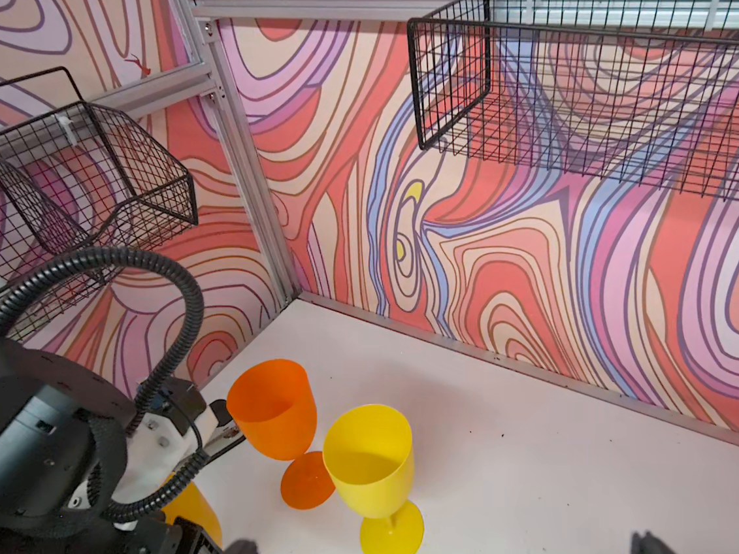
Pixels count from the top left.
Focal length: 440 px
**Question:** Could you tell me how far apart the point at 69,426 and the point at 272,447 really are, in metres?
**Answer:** approximately 0.27 m

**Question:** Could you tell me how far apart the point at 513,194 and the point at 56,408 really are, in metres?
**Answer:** approximately 0.49 m

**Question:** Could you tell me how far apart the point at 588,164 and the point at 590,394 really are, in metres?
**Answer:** approximately 0.31 m

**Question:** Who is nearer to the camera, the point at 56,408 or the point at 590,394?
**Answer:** the point at 56,408

